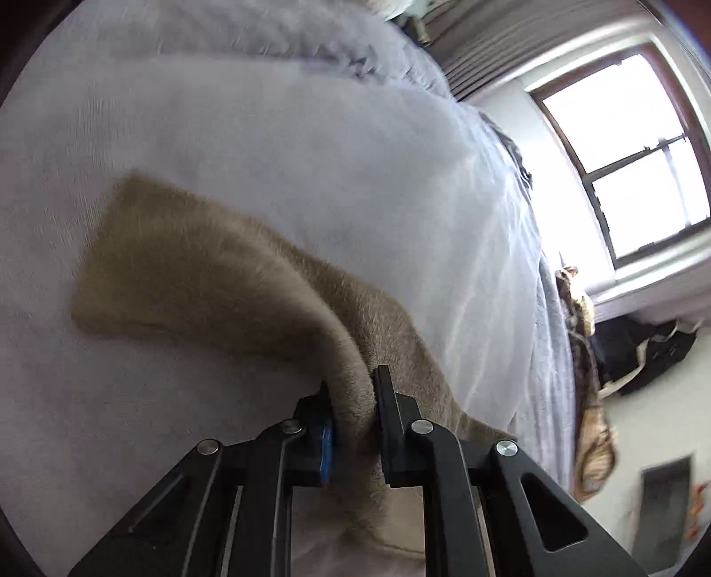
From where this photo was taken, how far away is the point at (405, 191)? The camera sees the point at (405, 191) at a depth of 234 millimeters.
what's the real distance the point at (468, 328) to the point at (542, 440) Measured in 3D, the distance from the point at (468, 328) to the point at (542, 440) is 339 millimeters.
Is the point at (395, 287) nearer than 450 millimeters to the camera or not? yep
